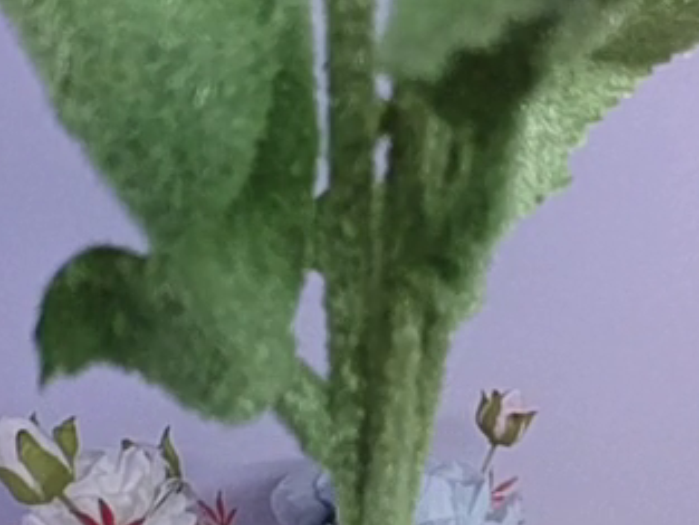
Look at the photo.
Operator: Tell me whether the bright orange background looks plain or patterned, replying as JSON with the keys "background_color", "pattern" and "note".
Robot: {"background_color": "lavender", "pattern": "plain", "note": "The background is pale purple, not bright orange."}
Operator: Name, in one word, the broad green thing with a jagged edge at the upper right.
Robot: Leaf
Operator: Estimate how far the surface at column 10, row 262 lies from the leafy green flower stem at column 387, row 452 in the physical scene. Answer in centimeters.
Robot: 44.7
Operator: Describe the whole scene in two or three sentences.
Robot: A blurry close-up of a fuzzy green stem with large leaves fills the middle of the view against a plain lavender background. Along the bottom are white and pale blue flowers, some small reddish pieces, and a small pinkish bud on the right.
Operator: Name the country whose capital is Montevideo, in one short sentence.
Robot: Montevideo is the capital of Uruguay.
Operator: does the camera sit more than 30 cm from the surface at column 12, row 97
Robot: Yes.
Operator: Estimate how far from the lens the leafy green flower stem at column 387, row 452 is. Answer in centimeters.
Robot: 7.3
